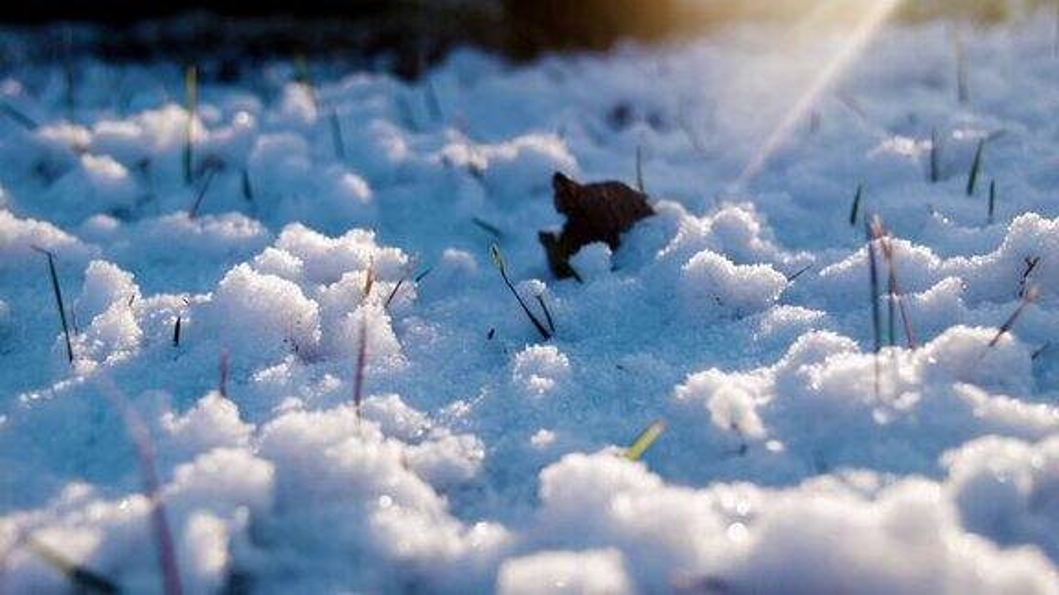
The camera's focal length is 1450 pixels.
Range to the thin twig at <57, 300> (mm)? 405 millimeters.
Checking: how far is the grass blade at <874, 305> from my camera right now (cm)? 37.3 centimeters.
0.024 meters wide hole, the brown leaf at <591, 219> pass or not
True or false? False.
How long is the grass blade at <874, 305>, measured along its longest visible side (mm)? 44 millimeters.
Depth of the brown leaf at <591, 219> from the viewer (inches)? 19.1 inches.
